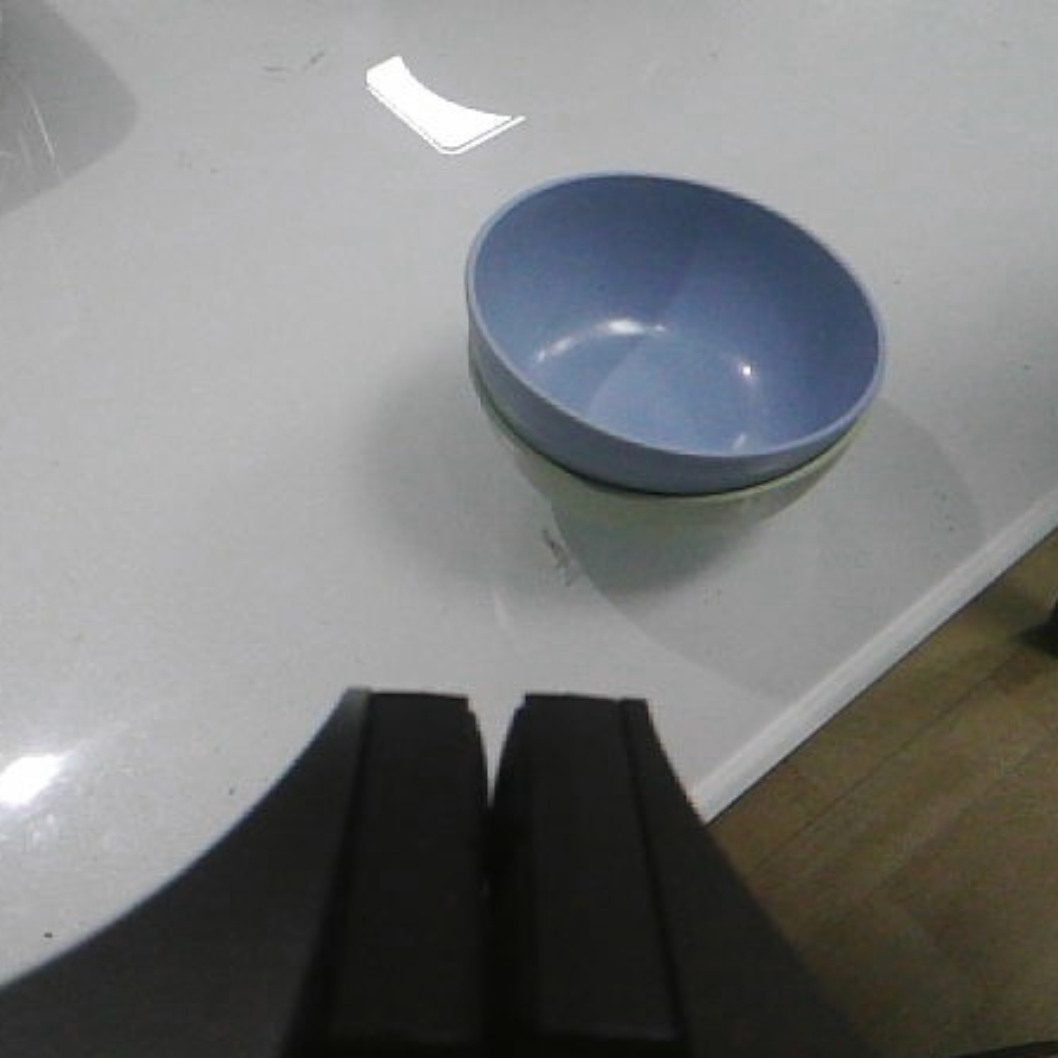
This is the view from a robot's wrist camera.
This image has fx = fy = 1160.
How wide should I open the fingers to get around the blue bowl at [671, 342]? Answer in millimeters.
My estimate is 127 millimeters.
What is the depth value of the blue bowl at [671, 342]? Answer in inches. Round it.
About 17 inches from the camera.
